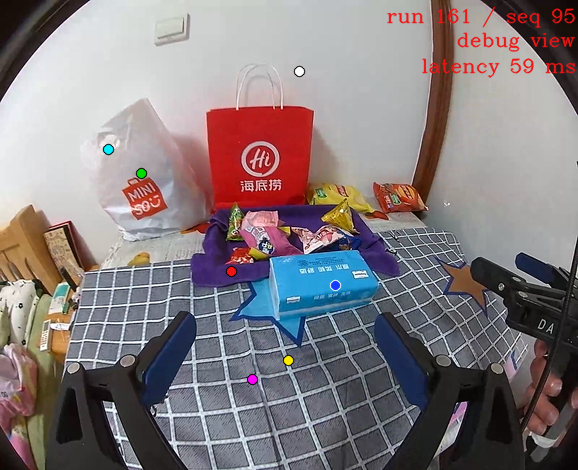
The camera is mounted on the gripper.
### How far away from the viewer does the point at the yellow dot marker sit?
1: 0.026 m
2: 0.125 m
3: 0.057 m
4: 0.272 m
4: 0.272 m

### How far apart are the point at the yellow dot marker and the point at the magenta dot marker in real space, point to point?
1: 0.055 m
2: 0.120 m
1: 0.055 m

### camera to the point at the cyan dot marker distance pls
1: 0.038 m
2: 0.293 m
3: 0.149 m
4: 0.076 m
2: 0.293 m

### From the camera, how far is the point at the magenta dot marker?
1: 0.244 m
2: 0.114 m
1: 0.244 m

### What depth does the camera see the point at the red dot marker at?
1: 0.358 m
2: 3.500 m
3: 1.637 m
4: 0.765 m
1: 0.358 m

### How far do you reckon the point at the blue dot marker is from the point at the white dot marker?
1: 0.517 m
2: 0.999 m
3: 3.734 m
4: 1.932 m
1: 0.517 m

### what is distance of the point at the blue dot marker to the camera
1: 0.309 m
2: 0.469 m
1: 0.309 m

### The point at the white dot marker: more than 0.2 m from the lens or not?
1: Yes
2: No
1: Yes

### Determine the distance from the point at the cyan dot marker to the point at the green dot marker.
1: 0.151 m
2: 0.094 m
2: 0.094 m

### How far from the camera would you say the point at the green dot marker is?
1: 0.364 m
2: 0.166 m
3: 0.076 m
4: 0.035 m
1: 0.364 m

